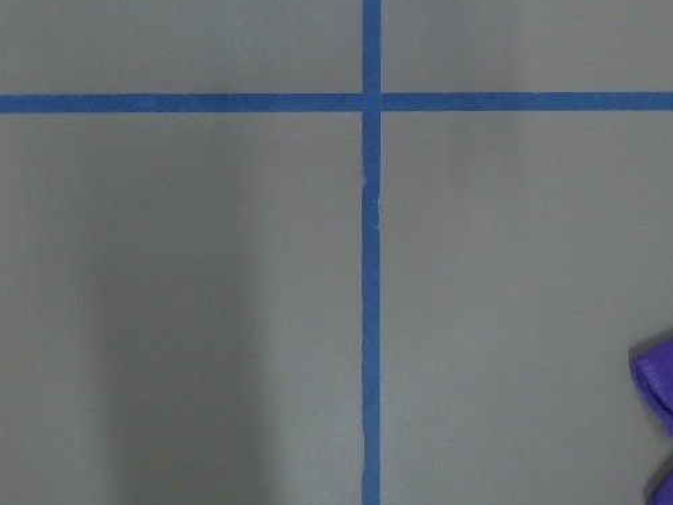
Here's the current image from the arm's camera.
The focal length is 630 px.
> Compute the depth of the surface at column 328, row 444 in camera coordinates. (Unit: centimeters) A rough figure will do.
35 centimeters
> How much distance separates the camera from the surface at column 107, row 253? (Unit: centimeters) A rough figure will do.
34 centimeters
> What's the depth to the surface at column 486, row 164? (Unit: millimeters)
336 millimeters
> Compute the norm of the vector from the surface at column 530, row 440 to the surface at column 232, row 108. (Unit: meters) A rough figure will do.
0.24 meters
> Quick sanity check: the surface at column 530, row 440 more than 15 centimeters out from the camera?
Yes
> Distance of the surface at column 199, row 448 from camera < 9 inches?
No
